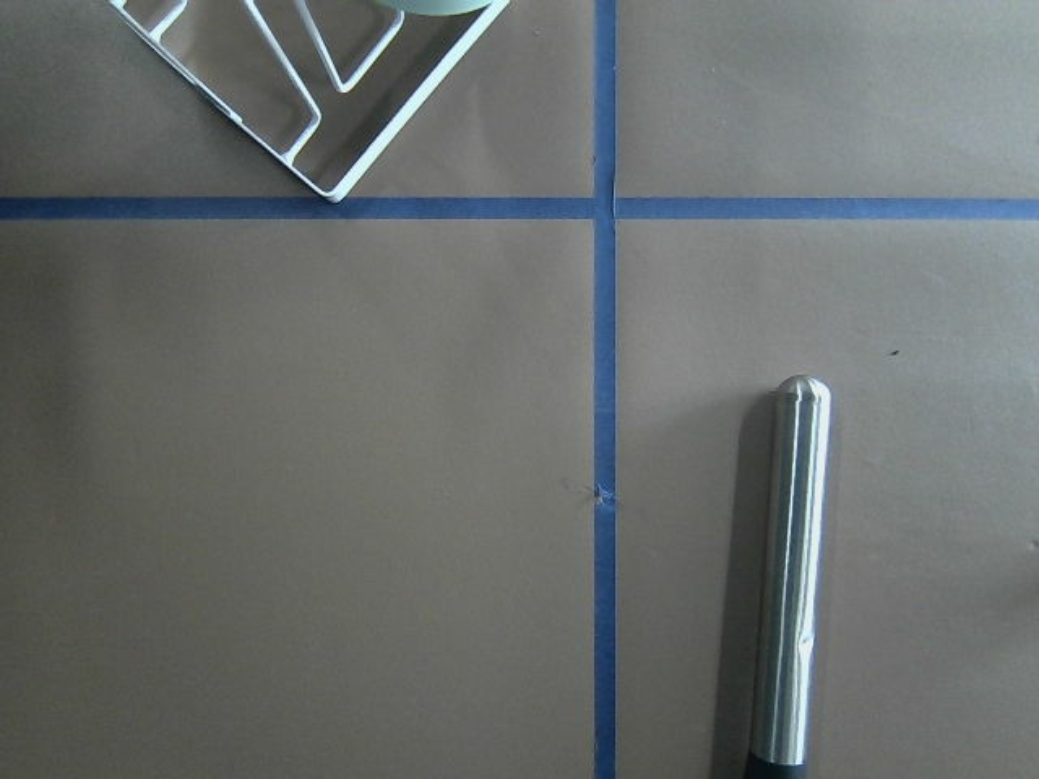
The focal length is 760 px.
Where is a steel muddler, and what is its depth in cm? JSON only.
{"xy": [788, 585], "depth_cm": 33.7}
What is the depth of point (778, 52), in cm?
34.3
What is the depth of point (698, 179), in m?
0.34
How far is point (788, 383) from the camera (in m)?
0.34
